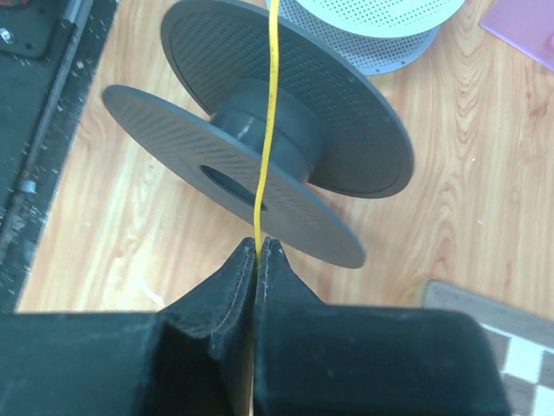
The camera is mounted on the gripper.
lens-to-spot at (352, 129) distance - 220 mm
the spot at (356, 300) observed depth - 347 mm
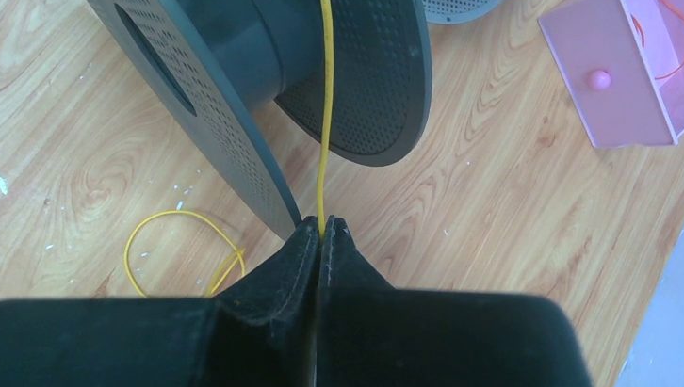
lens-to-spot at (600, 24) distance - 340 mm
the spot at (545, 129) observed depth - 394 mm
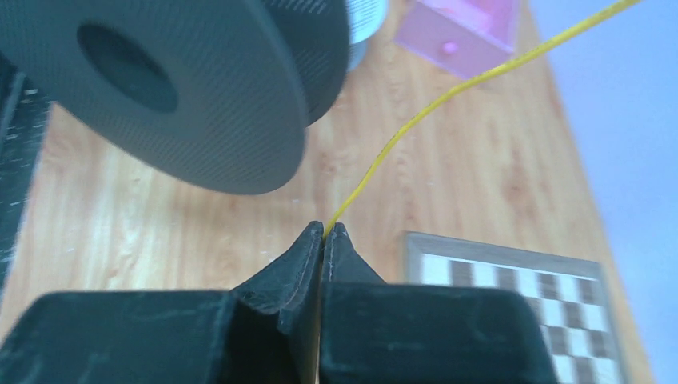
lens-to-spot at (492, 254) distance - 396 mm
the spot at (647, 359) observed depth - 445 mm
